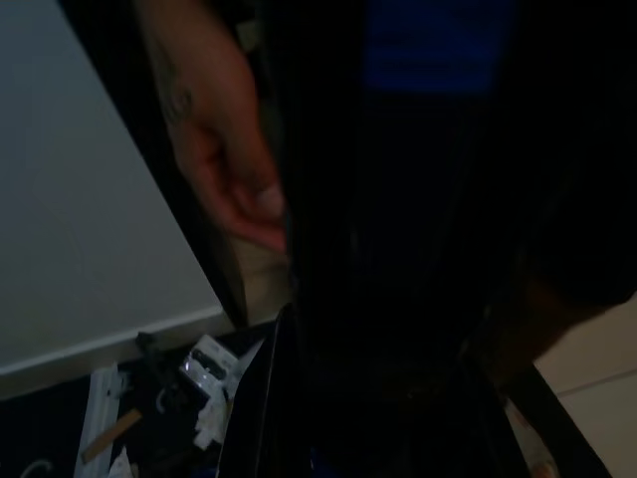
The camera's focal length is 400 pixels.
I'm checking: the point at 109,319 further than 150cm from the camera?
Nope.
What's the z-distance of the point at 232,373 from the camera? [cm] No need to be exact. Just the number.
87
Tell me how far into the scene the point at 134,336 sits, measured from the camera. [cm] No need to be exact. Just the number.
90
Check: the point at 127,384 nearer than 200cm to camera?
Yep.
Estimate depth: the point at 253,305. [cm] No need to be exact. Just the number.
102
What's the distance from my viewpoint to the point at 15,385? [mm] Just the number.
914
